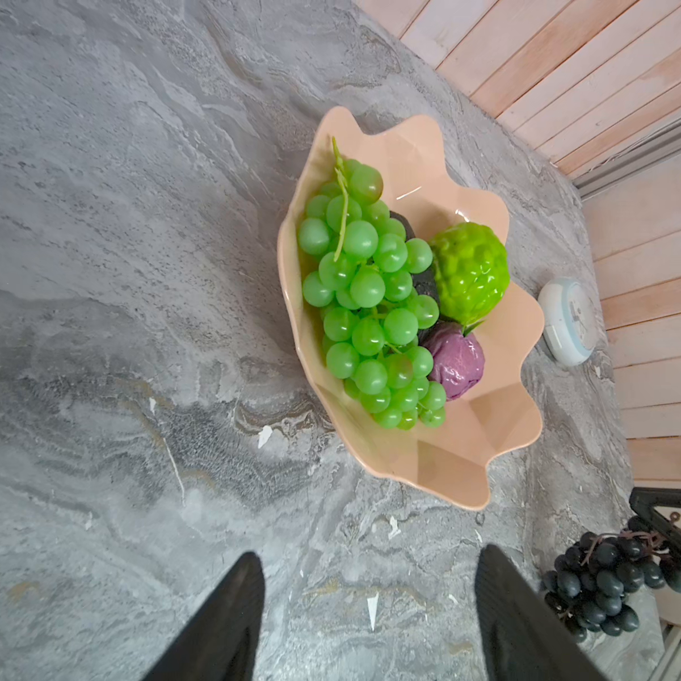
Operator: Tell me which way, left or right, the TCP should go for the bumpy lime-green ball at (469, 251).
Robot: Looks like right.
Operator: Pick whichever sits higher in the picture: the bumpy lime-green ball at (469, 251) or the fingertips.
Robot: The bumpy lime-green ball at (469, 251) is higher in the picture.
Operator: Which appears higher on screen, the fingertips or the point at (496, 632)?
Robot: In the frame, the fingertips appear higher than the point at (496, 632).
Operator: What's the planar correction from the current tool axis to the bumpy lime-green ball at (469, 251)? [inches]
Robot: It's 2.6 in to the right and 1.0 in up.
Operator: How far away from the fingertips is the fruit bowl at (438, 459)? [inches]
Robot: 6.5 in, roughly.
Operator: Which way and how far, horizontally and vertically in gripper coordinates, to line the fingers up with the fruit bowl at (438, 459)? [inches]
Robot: To center the fruit bowl at (438, 459) on the tool axis, the gripper moves 1.8 in to the right and 3.5 in down.
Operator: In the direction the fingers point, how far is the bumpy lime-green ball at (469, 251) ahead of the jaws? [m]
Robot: Close to 0.194 m.
